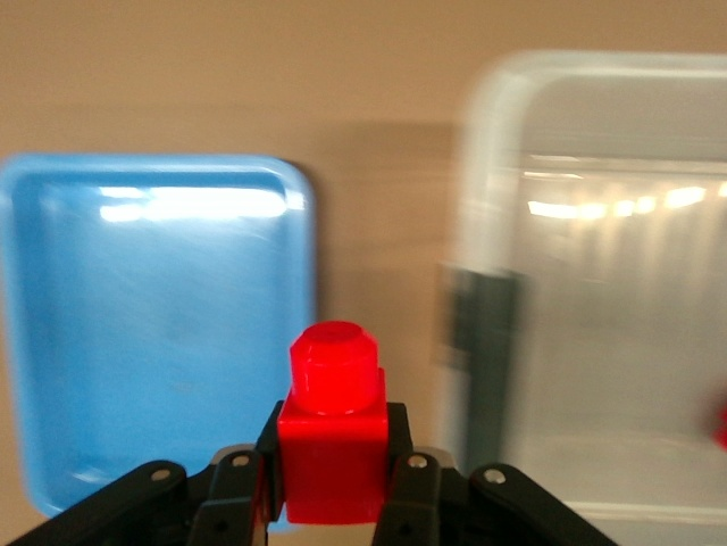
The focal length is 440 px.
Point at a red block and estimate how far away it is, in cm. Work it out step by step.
Pixel: (334, 418)
Edge pixels: (332, 322), (332, 523)
Size in pixels = 523 - 322 = 201 px
True size ~ 5.9 cm
Distance = focal length * true size / size in pixels = 440 * 5.9 / 201 = 12.9 cm
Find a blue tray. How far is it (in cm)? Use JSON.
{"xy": [160, 270], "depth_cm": 38.8}
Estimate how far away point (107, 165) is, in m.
0.35
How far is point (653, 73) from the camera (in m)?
0.19
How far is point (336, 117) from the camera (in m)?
0.36
